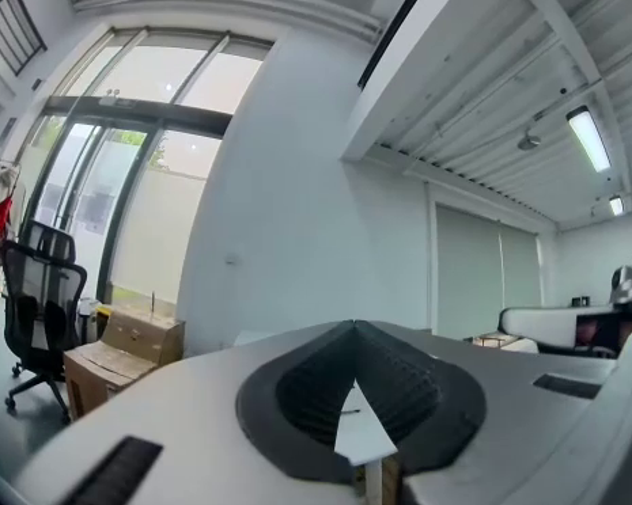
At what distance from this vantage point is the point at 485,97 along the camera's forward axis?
3.146ft

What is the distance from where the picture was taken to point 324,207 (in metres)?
1.827

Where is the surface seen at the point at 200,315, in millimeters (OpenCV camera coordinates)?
(-901, 504, 1564)

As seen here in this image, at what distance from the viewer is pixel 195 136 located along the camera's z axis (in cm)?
196.3

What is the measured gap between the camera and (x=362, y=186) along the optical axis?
1927 millimetres

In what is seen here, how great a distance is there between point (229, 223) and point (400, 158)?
5.981 feet

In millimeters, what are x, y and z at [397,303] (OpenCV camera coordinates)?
(759, 509, 1864)

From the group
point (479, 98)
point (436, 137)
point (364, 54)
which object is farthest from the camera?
point (364, 54)

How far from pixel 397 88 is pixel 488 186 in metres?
2.336

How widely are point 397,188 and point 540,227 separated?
386.1 cm

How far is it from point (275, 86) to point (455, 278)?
3.213 m

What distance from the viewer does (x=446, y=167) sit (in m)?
2.035

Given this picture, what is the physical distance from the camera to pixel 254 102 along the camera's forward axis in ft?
5.904

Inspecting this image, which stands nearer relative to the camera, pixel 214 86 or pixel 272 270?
pixel 272 270

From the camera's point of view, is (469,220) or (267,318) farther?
(469,220)

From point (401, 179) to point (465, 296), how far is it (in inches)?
69.55

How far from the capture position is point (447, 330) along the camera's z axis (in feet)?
7.022

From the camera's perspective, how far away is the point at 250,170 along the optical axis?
68.38 inches

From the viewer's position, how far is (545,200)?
209.2cm

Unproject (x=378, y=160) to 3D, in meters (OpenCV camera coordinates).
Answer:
(0.624, -0.940, 1.889)

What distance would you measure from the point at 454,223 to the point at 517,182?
1.160m

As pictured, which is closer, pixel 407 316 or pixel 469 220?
pixel 407 316

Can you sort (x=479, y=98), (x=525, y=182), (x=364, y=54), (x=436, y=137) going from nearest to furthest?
(x=479, y=98) < (x=436, y=137) < (x=525, y=182) < (x=364, y=54)
